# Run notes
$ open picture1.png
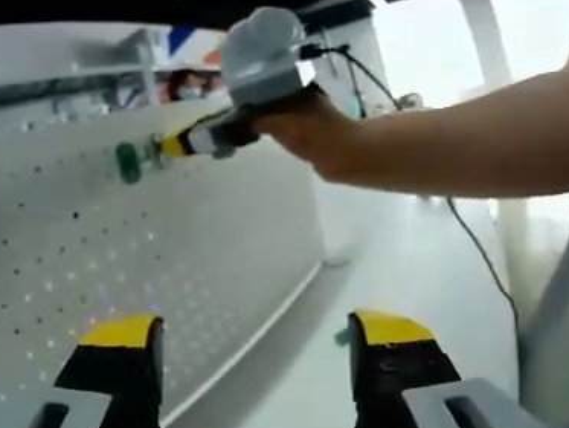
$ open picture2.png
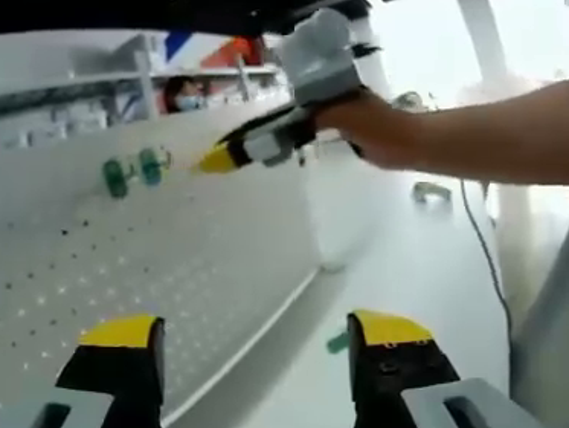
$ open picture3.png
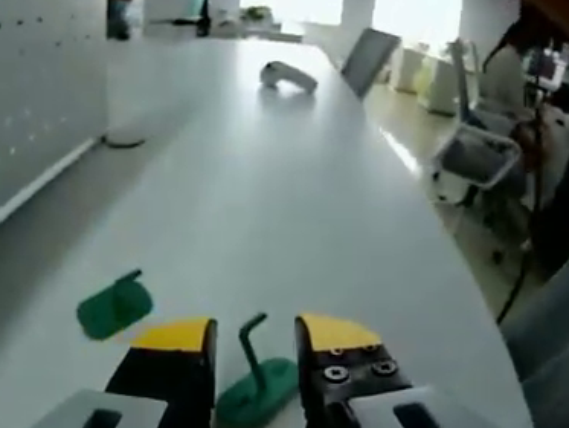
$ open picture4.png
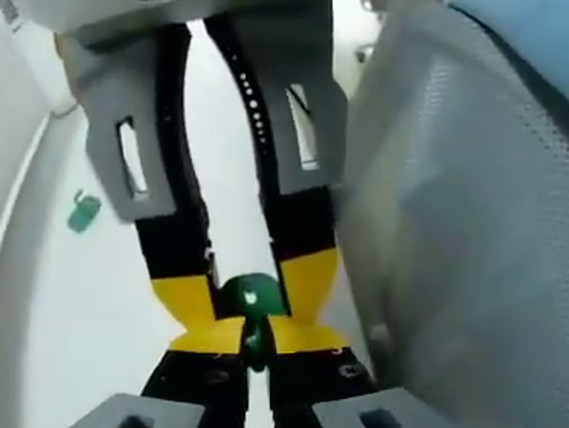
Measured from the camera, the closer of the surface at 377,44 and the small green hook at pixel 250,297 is the small green hook at pixel 250,297.
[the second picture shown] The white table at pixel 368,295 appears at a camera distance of 22 in.
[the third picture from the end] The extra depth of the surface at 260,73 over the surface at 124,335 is 166 in.
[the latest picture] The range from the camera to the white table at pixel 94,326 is 9 in.
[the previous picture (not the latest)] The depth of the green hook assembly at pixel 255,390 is 5 in.
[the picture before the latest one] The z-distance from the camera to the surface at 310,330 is 4 in.
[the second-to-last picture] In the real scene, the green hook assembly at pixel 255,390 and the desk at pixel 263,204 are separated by 7 in, point to point.
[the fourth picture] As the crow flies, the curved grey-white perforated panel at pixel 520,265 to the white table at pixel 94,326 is 12 in.
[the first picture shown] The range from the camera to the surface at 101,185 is 11 in.
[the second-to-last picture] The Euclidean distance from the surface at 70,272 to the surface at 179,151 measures 8 in.
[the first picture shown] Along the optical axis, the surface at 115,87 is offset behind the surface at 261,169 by 86 in.
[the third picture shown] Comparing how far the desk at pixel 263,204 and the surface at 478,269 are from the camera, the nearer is the desk at pixel 263,204.
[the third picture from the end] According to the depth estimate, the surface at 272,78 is 181 in from the camera.
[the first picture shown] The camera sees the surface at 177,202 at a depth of 15 in.
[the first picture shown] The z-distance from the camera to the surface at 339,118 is 10 in.
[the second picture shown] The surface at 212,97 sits 146 in from the camera.
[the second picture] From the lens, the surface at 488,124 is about 9 in away.
